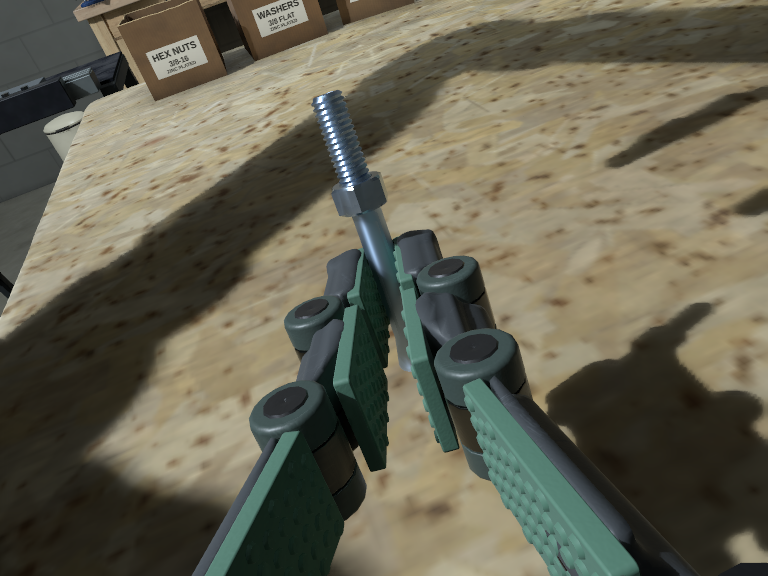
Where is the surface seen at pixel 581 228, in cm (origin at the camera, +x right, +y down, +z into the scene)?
(10.6, -3.2, 32.0)

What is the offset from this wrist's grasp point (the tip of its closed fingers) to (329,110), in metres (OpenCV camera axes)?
(-0.017, -0.051, -0.011)

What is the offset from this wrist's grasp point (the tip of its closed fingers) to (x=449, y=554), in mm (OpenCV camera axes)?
(19, 84, 27)

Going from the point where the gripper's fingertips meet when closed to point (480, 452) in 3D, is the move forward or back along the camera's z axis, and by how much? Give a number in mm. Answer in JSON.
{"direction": "back", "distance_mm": 59}

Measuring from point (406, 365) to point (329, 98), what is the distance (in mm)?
83

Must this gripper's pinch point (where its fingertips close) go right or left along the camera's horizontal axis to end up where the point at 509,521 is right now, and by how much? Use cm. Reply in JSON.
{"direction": "right", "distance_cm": 4.0}

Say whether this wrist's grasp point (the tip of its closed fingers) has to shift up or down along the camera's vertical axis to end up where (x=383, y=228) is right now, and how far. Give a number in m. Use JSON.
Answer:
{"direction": "up", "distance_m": 0.021}

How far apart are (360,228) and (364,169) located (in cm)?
1.7

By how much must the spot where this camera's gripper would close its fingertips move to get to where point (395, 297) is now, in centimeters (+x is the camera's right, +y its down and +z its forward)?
(0.1, -0.1, 0.9)

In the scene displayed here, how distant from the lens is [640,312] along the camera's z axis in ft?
0.85

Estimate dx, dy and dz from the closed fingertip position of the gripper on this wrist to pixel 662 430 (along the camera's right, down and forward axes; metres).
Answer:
(0.097, 0.046, 0.042)

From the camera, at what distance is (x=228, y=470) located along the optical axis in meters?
0.25

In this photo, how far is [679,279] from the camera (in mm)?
269

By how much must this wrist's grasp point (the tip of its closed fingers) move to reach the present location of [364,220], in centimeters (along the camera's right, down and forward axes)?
(-0.8, -2.4, 0.0)

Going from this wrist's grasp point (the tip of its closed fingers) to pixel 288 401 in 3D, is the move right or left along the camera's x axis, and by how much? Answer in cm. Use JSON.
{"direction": "left", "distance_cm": 2.1}

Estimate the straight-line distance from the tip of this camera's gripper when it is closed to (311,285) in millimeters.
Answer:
183

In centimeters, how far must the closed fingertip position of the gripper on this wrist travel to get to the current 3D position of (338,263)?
2.0

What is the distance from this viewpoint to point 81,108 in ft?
11.87

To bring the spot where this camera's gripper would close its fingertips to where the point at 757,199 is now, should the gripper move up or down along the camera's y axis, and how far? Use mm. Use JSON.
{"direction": "up", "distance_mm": 49}
